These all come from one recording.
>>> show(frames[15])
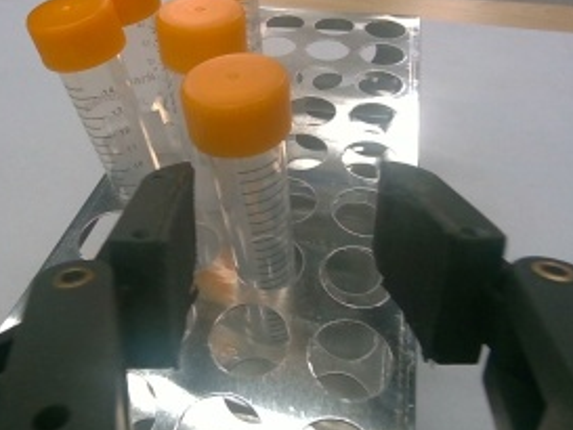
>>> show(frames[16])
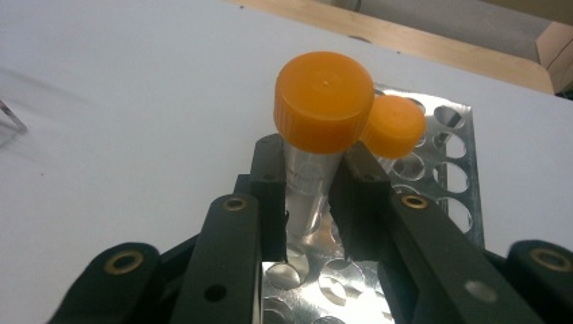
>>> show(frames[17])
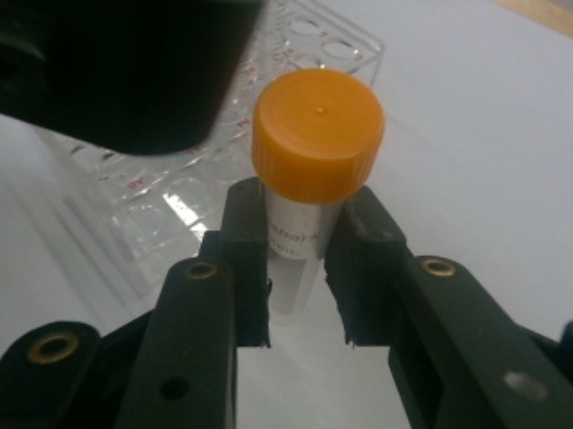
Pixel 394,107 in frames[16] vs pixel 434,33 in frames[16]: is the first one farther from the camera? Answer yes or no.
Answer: No.
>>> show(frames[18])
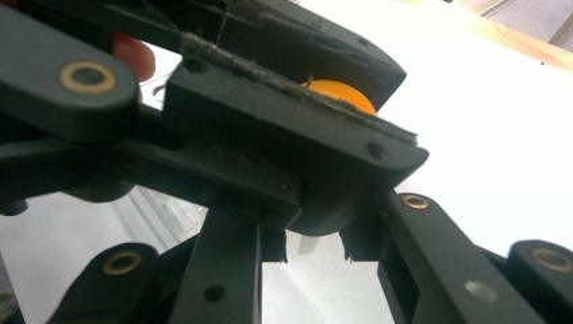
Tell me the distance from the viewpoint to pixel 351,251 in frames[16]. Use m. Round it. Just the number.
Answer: 0.08
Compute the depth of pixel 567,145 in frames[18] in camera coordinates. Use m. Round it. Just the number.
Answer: 0.25
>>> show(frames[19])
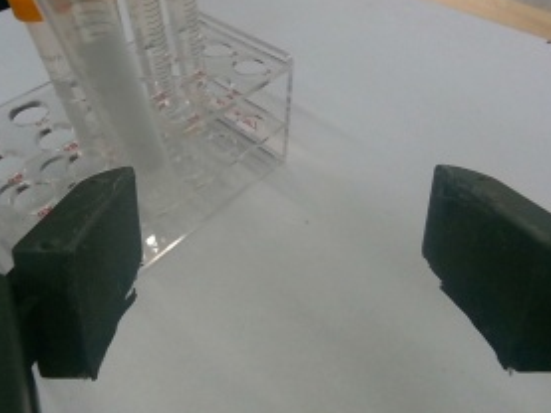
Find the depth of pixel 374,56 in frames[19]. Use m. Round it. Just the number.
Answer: 0.35
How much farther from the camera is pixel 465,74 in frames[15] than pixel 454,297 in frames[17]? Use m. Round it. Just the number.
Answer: 0.26
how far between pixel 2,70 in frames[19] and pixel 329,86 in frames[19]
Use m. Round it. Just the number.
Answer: 0.26
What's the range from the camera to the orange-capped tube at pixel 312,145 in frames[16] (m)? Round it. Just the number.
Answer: 0.07
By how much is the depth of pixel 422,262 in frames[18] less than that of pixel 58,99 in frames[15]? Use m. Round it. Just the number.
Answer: 0.24
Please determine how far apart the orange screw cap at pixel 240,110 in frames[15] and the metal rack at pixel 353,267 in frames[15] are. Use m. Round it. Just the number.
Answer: 0.06
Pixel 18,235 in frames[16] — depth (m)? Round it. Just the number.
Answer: 0.19
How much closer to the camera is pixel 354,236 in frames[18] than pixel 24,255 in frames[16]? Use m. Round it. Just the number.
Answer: 0.09
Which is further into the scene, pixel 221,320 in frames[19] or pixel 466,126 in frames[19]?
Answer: pixel 466,126 in frames[19]
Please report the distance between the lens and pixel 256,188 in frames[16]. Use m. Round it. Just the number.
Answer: 0.08
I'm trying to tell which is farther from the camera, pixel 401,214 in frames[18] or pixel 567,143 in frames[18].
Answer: pixel 567,143 in frames[18]
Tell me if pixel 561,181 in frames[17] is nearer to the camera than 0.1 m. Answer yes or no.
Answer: No.
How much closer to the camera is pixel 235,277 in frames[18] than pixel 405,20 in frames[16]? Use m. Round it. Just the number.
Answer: 1.65
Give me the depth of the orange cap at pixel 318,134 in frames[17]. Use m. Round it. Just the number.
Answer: 0.06
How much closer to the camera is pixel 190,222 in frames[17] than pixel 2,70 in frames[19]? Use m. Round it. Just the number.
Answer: 0.13
